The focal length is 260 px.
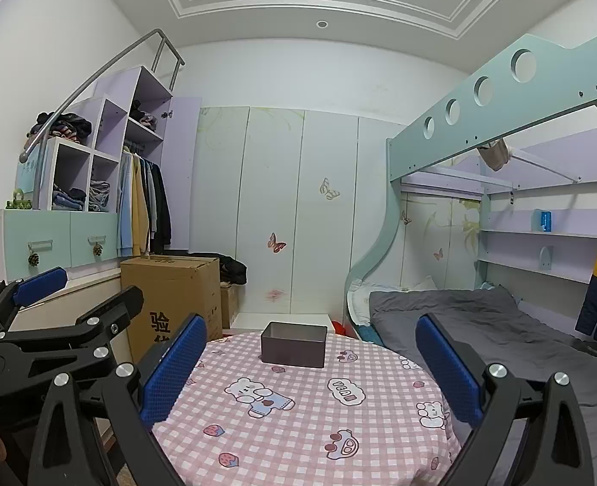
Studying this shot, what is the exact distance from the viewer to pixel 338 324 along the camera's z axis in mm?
1775

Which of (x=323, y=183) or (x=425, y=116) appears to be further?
(x=323, y=183)

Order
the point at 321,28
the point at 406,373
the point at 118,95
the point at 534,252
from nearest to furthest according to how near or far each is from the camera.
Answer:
the point at 406,373 < the point at 118,95 < the point at 534,252 < the point at 321,28

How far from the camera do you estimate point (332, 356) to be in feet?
1.92

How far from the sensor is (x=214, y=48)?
1679 mm

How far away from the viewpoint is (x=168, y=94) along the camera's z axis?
1.52 metres

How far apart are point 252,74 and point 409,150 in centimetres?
129.9

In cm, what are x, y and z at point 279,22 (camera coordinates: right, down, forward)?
(-16.5, -166.9, 148.4)

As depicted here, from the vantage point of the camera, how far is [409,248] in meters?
1.79

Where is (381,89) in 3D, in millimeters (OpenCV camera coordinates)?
(637, -1200, 1748)

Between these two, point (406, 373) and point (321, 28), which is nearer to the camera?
point (406, 373)

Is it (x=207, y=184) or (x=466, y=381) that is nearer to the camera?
(x=466, y=381)

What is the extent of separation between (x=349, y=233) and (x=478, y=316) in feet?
3.32

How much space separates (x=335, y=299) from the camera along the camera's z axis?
5.918 feet

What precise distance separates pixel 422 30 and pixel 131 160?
2196 mm

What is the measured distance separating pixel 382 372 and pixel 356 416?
0.544 ft

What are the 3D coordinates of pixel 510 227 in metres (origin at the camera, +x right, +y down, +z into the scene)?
(1.532, -0.108, 1.461)

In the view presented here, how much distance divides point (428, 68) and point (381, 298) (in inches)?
78.14

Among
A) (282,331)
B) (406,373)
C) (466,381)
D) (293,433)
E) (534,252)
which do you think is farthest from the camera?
(534,252)

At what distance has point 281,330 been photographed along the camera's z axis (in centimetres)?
63.3

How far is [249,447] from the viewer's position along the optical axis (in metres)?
0.29

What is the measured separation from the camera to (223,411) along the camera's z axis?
36.3 centimetres

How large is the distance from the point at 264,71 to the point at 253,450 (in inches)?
84.83
